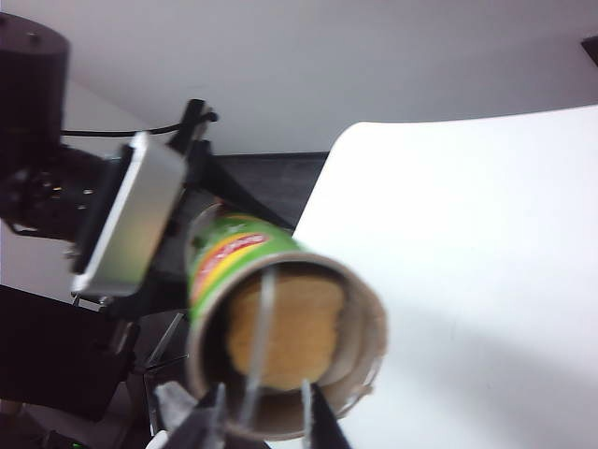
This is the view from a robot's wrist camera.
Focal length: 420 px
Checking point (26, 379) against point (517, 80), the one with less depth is point (517, 80).
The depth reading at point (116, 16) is 1.5 metres.
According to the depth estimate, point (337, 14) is 1.0 metres from the camera.
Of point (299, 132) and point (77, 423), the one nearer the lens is point (299, 132).
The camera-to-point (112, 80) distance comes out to 2.3 metres.
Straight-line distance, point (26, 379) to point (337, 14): 1.8 metres.
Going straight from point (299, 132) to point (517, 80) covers 1.1 metres.
